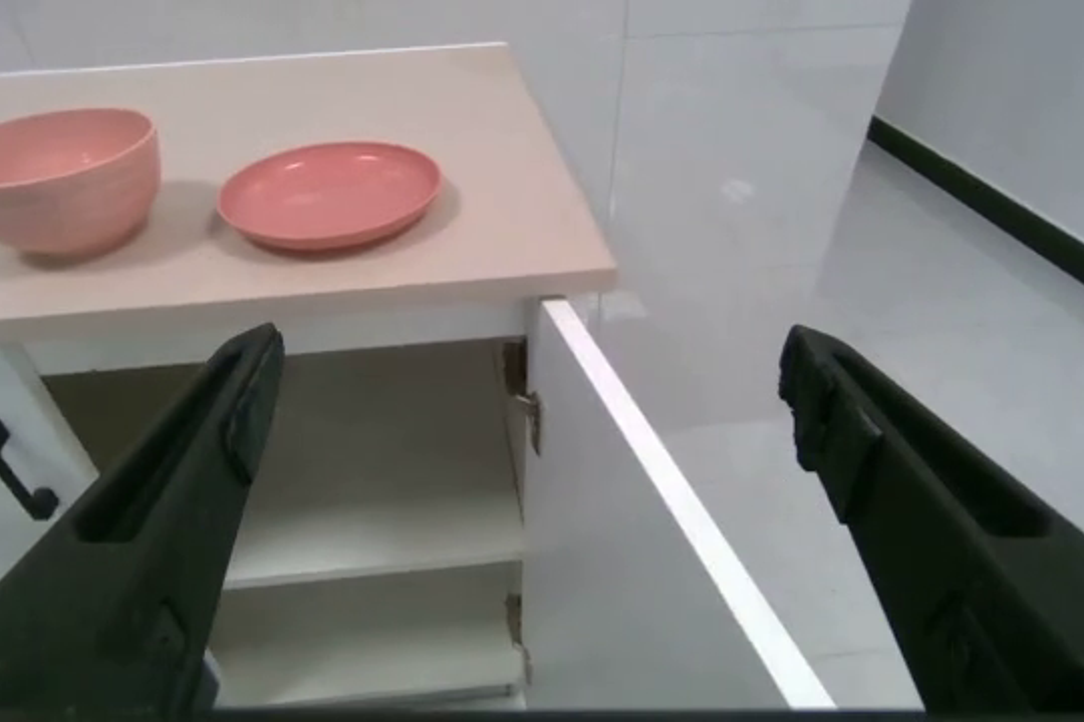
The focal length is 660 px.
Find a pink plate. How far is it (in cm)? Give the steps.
Pixel: (326, 197)
Opposite edges: (220, 208), (439, 184)
Span in the image = sqrt((439 - 220)^2 + (208 - 184)^2) = 220 px
Real span ≈ 16.5 cm
Distance from the camera = focal length * real span / span in the image = 660 * 16.5 / 220 = 49.5 cm
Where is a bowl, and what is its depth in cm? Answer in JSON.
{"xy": [73, 179], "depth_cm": 40.9}
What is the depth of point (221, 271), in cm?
44.1
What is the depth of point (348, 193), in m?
0.531
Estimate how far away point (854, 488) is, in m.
0.097
